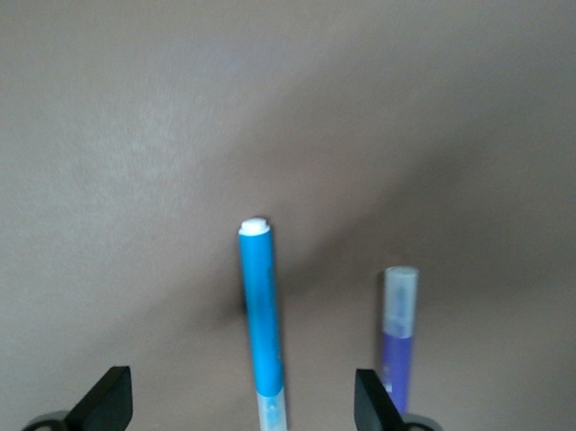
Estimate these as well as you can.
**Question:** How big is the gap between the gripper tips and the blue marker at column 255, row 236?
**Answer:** The gap from the gripper tips to the blue marker at column 255, row 236 is around 6.5 cm.

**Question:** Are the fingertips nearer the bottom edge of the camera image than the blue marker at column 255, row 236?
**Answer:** Yes.

